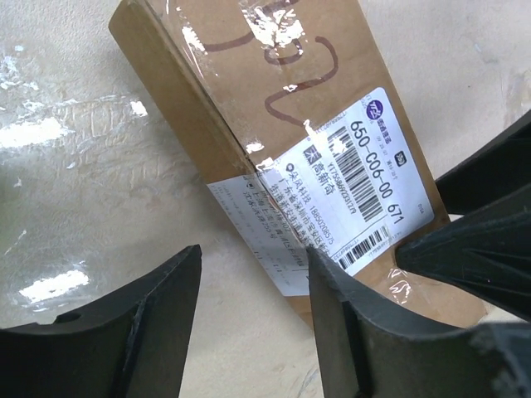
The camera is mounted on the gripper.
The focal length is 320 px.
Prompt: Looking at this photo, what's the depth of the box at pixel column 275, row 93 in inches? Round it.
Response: 5 inches

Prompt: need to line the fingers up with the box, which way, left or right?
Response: right

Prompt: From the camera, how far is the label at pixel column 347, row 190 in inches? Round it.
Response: 5 inches

